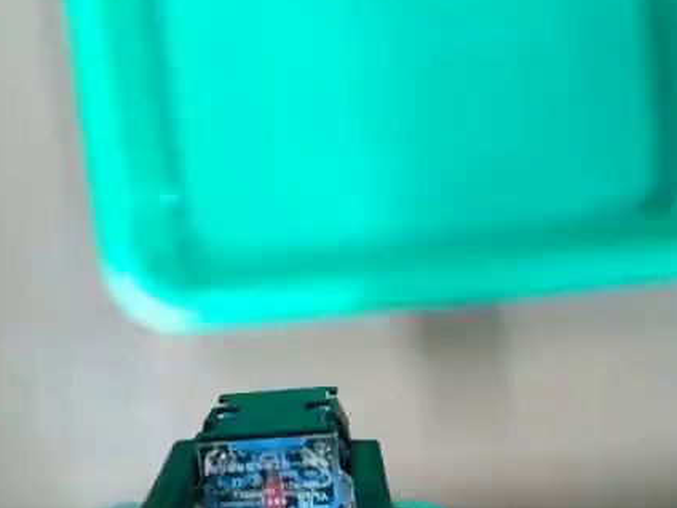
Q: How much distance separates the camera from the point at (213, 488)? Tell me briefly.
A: Approximately 13.2cm.
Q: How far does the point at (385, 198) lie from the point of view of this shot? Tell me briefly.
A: Roughly 26.6cm from the viewpoint.
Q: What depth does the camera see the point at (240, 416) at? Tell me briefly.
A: Approximately 14.3cm.
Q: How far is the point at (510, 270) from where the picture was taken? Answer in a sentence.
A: I'd say 24.2cm.
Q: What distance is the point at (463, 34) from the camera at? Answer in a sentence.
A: It's about 26.0cm away.
